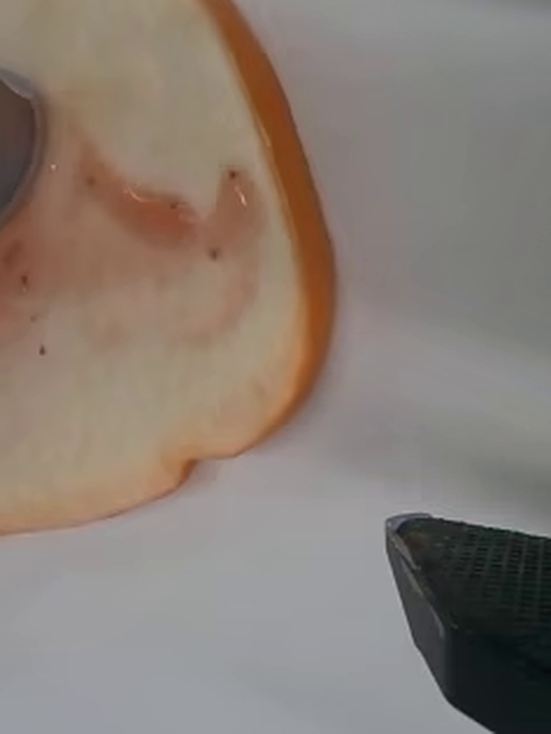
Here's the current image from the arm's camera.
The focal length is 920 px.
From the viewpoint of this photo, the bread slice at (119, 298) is 158 mm away.
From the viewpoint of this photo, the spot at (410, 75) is 137 mm away.
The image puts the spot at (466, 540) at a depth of 99 mm.
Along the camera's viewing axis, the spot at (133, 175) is 152 mm out.
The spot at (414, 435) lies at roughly 150 mm from the camera.
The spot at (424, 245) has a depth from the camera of 142 mm.
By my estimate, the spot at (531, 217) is 133 mm from the camera.
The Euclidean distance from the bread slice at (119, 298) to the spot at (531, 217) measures 70 mm.
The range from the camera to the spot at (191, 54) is 142 mm.
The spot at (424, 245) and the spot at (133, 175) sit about 50 mm from each other.
